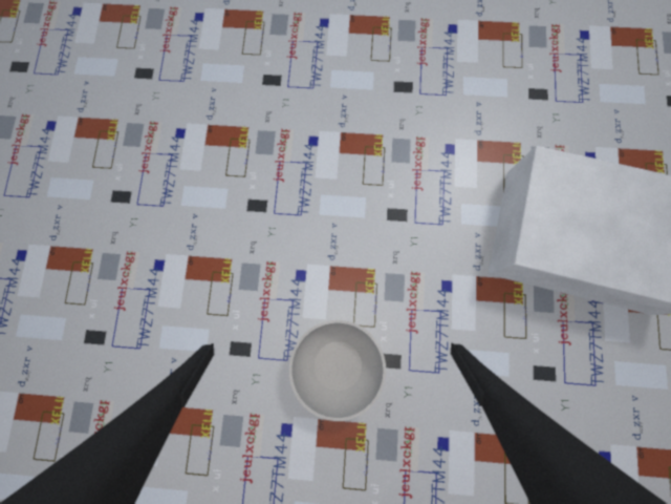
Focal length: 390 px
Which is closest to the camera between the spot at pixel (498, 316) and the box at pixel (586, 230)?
the box at pixel (586, 230)
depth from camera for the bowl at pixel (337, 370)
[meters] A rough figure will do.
around 0.43m
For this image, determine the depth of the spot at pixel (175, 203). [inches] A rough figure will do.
around 19in
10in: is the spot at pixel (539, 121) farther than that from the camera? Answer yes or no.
yes
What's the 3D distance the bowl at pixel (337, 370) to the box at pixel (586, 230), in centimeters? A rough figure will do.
around 30cm
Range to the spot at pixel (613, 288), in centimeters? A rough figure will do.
around 37cm
